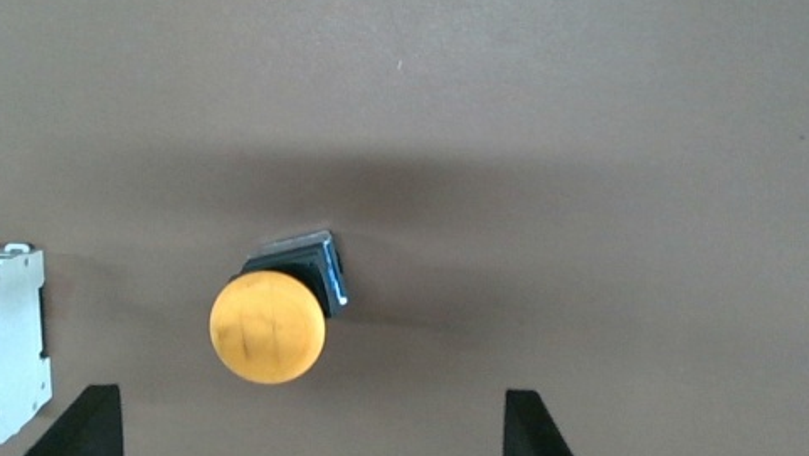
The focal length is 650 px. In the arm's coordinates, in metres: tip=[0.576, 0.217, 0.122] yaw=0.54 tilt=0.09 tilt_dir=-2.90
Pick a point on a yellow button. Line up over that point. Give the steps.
Yellow button: at (266, 322)
Spot straight below the gripper: (359, 276)
Gap right in the picture ≈ -0.025 m
Gap up in the picture ≈ 0.005 m (as if seen from straight overhead; perspective puts the point's pixel below the landing spot)
Picture right, in the arm's axes = (cos(yaw), sin(yaw)) = (cos(0.54), sin(0.54)) = (0.858, 0.514)
Picture up, in the arm's axes = (-sin(yaw), cos(yaw)) = (-0.514, 0.858)
Move = gap right × picture right + gap up × picture up = -0.025 × (0.858, 0.514) + 0.005 × (-0.514, 0.858) = (-0.024, -0.009) m
Target = tip + move = (0.576, 0.217) + (-0.024, -0.009) = (0.552, 0.208) m
Length of the move = √((-0.024)² + (-0.009)²) = 0.026 m
Lined up to begin with (within 0.02 m)? 0.026 ≥ 0.02, so no
